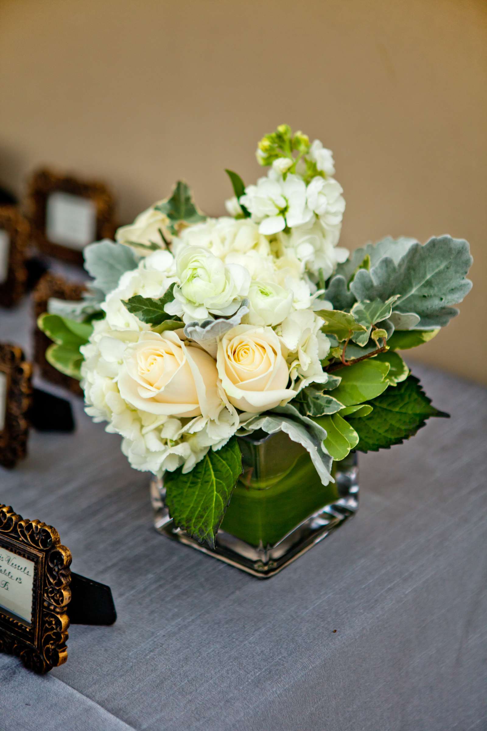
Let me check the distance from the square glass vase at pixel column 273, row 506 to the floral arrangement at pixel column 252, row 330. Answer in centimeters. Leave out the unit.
12.4
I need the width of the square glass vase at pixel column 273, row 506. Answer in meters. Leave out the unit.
0.083
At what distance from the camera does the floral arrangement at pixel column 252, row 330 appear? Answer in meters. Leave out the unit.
0.617
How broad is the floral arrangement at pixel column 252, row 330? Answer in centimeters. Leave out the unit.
24.4
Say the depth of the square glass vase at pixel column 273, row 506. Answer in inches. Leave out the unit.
26.6
